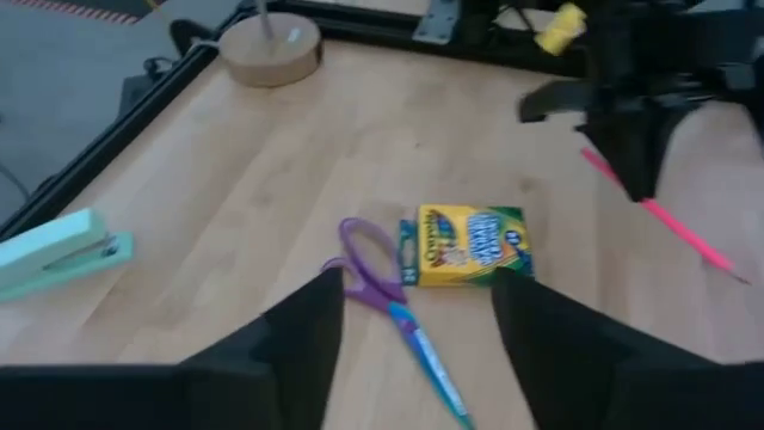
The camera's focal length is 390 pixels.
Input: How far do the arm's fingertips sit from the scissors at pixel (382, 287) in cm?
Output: roughly 23.0 cm
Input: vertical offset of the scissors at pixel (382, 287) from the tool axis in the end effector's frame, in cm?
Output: 11.5 cm down
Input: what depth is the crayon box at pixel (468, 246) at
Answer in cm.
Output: roughly 34.0 cm
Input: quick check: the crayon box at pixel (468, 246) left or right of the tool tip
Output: right
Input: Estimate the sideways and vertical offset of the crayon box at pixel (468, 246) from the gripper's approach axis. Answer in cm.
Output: 6.2 cm right and 8.4 cm down
